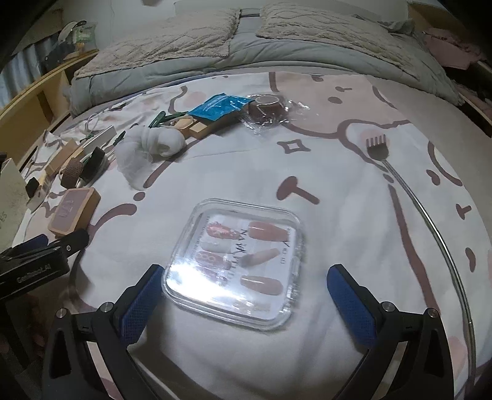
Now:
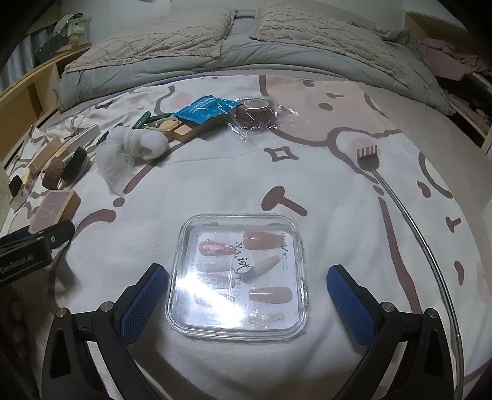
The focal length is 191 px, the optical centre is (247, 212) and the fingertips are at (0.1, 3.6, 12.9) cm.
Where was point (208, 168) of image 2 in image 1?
[224, 162]
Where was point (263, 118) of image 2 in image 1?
[275, 113]
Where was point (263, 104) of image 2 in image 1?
[274, 100]
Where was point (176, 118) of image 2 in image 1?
[191, 117]
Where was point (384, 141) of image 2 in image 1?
[393, 131]
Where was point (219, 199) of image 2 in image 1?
[235, 190]
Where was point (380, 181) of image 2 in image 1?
[389, 169]
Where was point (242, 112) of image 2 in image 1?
[254, 108]
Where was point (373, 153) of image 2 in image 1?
[382, 142]
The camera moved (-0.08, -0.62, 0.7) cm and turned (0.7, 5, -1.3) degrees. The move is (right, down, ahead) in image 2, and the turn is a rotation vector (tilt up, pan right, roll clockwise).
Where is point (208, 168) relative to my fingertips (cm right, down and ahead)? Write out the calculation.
In image 1: (224, 162)
Lens distortion: small
With the camera's turn undone = (224, 162) rotated by (-0.7, -5, 1.3) degrees = (208, 163)
Disparity in y = 163 - 168 = -5 px, too small to triangulate
Depth ≈ 15.8 cm
Right of the camera = (x - centre x) × depth / focal length = (208 - 247) × 15.8 / 191 = -3.2 cm
Down from the camera = (y - centre y) × depth / focal length = (168 - 212) × 15.8 / 191 = -3.6 cm
Offset = (right, down, depth) - fingertips = (-3.2, -3.6, 15.8) - (0.1, 3.6, 12.9) = (-3.3, -7.2, 2.9) cm
Would the fingertips close on that exact spot? no
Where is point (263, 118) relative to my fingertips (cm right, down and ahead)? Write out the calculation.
In image 1: (275, 113)
Lens distortion: too large to triangulate
Depth ≈ 19.2 cm
Right of the camera ≈ 1.8 cm
Down from the camera ≈ -10.3 cm
Offset = (right, down, depth) - fingertips = (1.8, -10.3, 19.2) - (0.1, 3.6, 12.9) = (1.7, -13.9, 6.3) cm
Would the fingertips close on that exact spot? no
